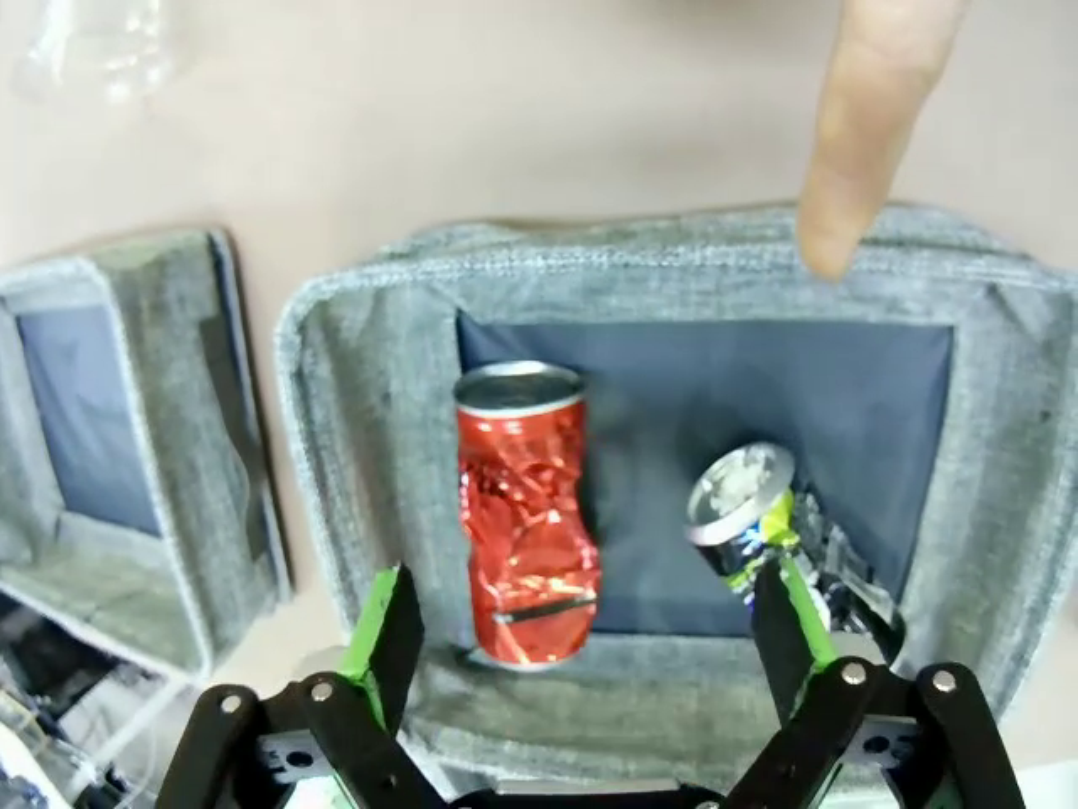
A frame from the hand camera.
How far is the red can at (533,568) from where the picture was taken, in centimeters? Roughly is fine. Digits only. 25
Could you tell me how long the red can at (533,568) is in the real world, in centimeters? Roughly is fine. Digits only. 13
